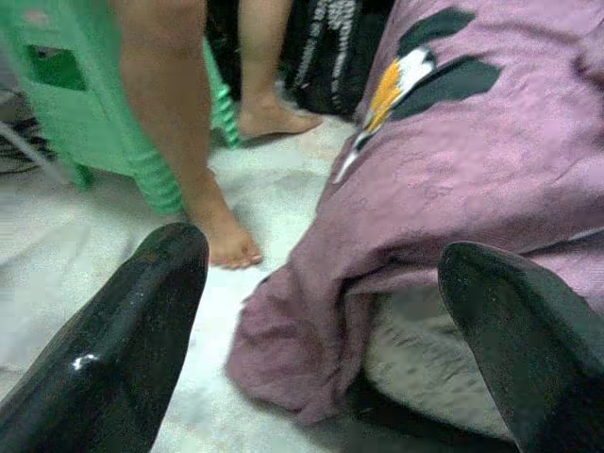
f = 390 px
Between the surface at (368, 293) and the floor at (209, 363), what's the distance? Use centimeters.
46.5 cm
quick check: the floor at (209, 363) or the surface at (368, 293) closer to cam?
The surface at (368, 293)
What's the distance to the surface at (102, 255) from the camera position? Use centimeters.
81.6 cm
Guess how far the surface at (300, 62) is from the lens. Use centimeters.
105.1 cm
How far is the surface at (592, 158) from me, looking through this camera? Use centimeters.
18.2 cm
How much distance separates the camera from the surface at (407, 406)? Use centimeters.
34.7 cm
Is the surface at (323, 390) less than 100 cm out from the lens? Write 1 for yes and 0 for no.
1
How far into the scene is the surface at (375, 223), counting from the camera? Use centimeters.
23.0 cm
